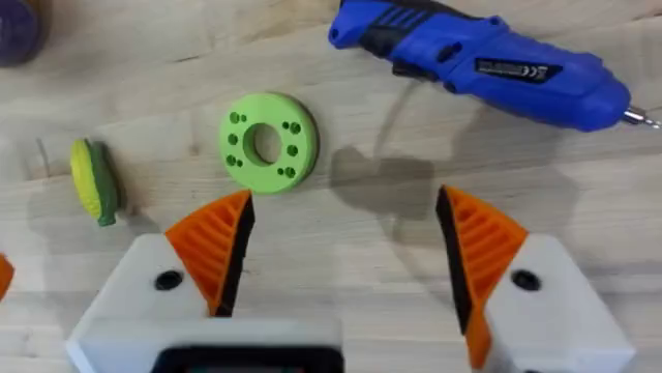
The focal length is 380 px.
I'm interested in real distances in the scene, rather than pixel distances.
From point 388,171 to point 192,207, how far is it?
0.204 meters

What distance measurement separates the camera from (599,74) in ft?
0.762

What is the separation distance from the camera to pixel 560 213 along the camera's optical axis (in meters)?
0.288

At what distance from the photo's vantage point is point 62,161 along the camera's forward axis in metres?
0.428

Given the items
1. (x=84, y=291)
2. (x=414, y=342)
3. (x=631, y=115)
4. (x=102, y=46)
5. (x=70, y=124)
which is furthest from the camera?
(x=84, y=291)

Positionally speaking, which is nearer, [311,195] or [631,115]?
[631,115]

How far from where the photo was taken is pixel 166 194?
0.393m

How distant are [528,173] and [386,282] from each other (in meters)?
0.149

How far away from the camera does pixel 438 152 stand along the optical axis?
0.307 m

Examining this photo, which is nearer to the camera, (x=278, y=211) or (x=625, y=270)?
(x=625, y=270)

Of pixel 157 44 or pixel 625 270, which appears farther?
pixel 157 44

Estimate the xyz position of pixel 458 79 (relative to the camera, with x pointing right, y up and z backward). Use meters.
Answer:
(0.083, 0.069, -0.256)

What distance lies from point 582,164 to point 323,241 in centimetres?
21.7

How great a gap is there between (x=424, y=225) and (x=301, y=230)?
0.371 feet

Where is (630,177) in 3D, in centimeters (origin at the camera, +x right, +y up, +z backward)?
(21.1, 0.2, -27.1)

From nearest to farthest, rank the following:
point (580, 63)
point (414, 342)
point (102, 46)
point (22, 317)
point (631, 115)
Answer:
point (580, 63)
point (631, 115)
point (414, 342)
point (102, 46)
point (22, 317)

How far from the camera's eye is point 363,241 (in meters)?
0.338

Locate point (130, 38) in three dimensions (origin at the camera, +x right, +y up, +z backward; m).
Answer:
(-0.203, 0.141, -0.374)

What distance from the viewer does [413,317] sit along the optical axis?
1.106 ft

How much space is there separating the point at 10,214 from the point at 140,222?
0.198 m

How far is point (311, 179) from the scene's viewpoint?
1.124ft

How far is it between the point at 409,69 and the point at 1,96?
0.470 meters

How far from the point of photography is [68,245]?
1.465 ft
